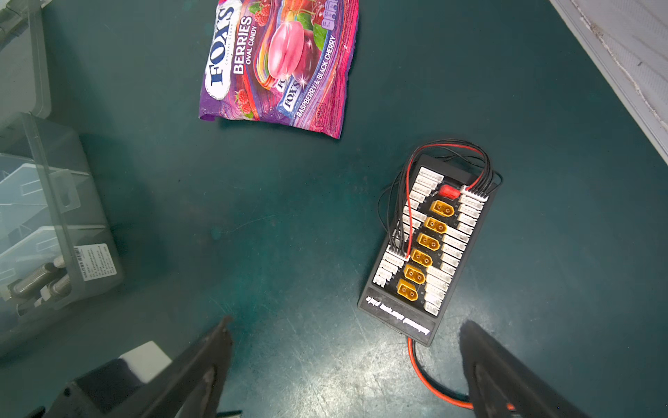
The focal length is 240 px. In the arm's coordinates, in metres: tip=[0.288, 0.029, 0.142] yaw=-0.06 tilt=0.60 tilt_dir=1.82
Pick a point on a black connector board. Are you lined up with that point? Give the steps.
Black connector board: pixel (409, 289)
Going straight down, the gripper lands at: (368, 277)
Error right in the image ≈ 0.034 m
Error up in the image ≈ -0.008 m
Image right, in the arm's axes = (cos(yaw), sin(yaw)) = (cos(-0.06), sin(-0.06)) = (0.998, -0.060)
Image up, in the arm's axes = (-sin(yaw), cos(yaw)) = (0.060, 0.998)
Move = error right · image right + error up · image up = 0.034 · (0.998, -0.060) + (-0.008) · (0.060, 0.998) = (0.033, -0.010) m
New position = tip + move = (0.288, 0.029) + (0.033, -0.010) = (0.321, 0.019) m
Length of the move = √(0.033² + (-0.010)²) = 0.034 m
Lined up (within 0.02 m)? 0.034 ≥ 0.02, so no
